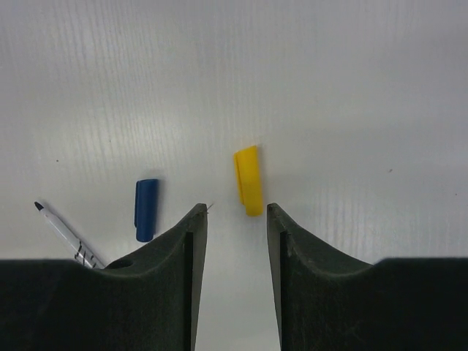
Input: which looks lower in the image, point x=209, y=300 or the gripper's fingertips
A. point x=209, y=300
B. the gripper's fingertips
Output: A
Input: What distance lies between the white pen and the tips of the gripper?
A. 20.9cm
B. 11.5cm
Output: B
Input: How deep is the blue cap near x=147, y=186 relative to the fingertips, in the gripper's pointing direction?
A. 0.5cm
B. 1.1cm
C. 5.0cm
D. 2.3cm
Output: D
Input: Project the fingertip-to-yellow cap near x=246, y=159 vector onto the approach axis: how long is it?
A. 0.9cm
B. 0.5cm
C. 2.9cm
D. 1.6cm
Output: C
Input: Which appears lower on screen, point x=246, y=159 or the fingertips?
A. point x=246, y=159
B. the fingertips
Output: B
